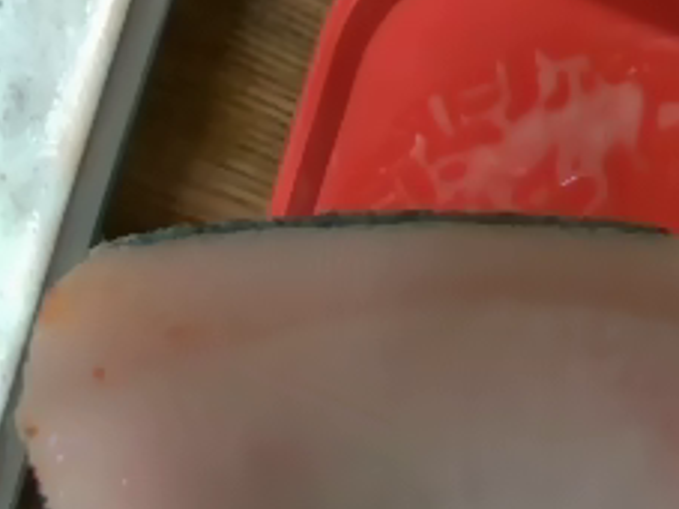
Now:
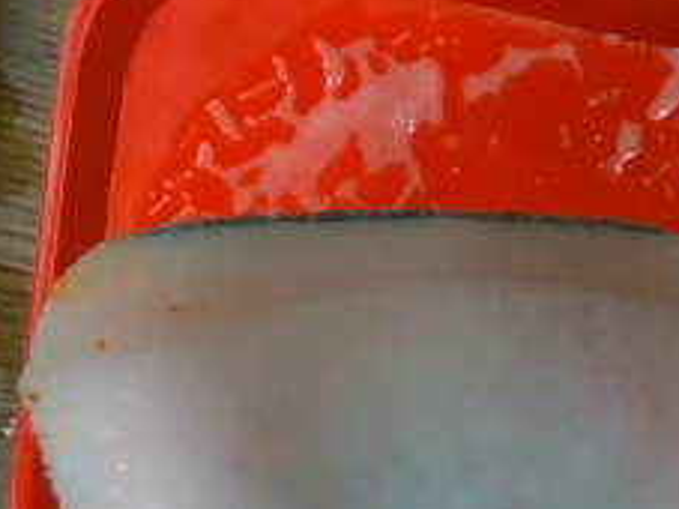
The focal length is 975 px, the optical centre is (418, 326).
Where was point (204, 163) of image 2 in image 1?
[416, 154]
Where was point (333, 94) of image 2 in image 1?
[543, 105]
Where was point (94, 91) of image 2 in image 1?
[336, 72]
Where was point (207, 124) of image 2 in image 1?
[426, 117]
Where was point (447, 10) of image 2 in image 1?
[657, 39]
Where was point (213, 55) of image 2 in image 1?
[443, 52]
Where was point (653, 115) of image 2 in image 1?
out of view
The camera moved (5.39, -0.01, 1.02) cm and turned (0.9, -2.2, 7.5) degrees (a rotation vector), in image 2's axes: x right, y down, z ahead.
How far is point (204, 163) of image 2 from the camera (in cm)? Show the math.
In image 1: (416, 154)
Lens distortion: small
With the camera's turn undone = (416, 154) rotated by (-0.9, 2.2, -7.5) degrees = (432, 169)
Shift in x = 432 − 204 = 228 px
Pixels from centre = 432 − 418 = 14 px
Depth = (focal length × move right − pixels from centre × move ahead) ÷ shift = (975 × 5.39 − 14 × 1.02) ÷ 228 = (5255.25 − 14.28) ÷ 228 = 5240.97 ÷ 228 = 23.0 cm
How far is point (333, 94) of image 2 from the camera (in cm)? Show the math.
In image 1: (543, 105)
Lens distortion: small
With the camera's turn undone = (543, 105) rotated by (-0.9, 2.2, -7.5) degrees = (552, 103)
Shift in x = 552 − 333 = 219 px
Pixels from centre = 552 − 418 = 134 px
Depth = (focal length × move right − pixels from centre × move ahead) ÷ shift = (975 × 5.39 − 134 × 1.02) ÷ 219 = (5255.25 − 136.68) ÷ 219 = 5118.57 ÷ 219 = 23.4 cm
